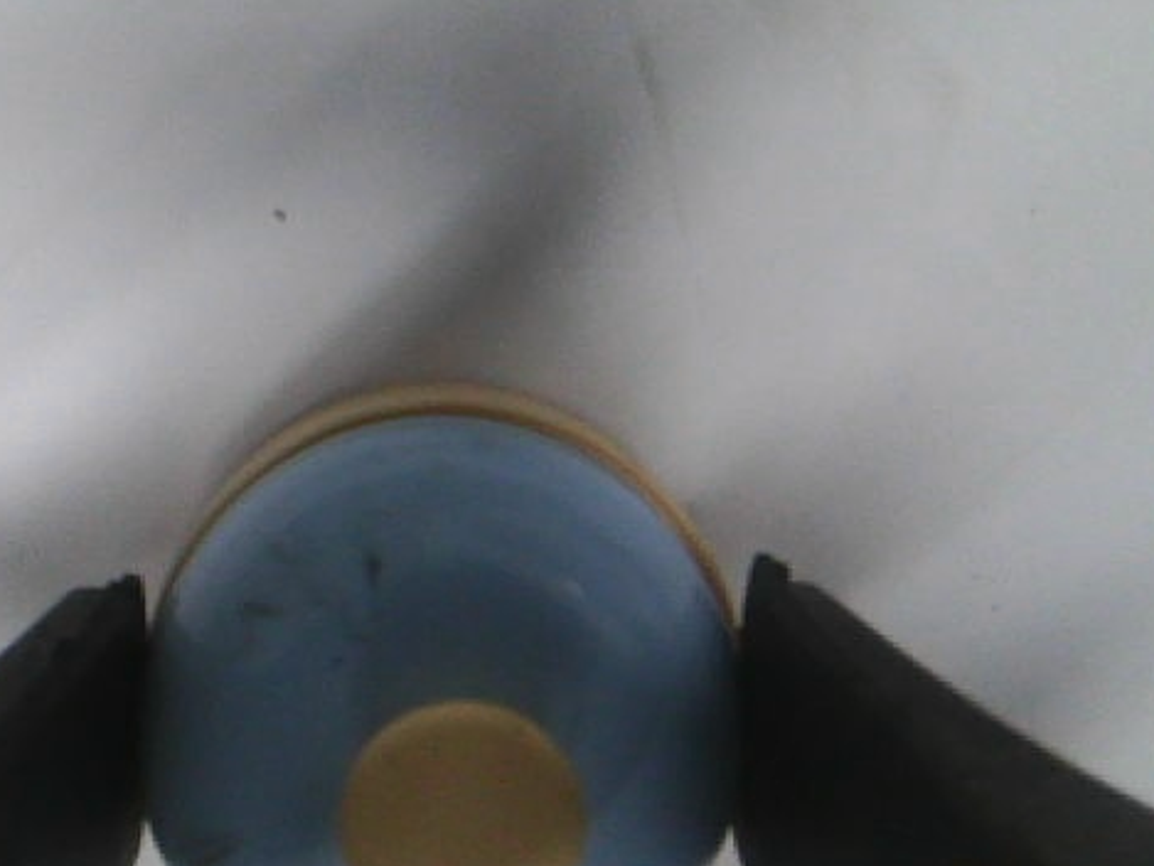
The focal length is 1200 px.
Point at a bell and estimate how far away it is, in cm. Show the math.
Location: (441, 726)
Edge pixels: (148, 708), (734, 708)
Span in pixels = 734 - 148 = 586 px
Actual span: about 5.2 cm
Distance = focal length * actual span / span in pixels = 1200 * 5.2 / 586 = 10.6 cm
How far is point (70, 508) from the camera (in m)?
0.13
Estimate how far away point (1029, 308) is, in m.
0.14
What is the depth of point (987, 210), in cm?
14.0
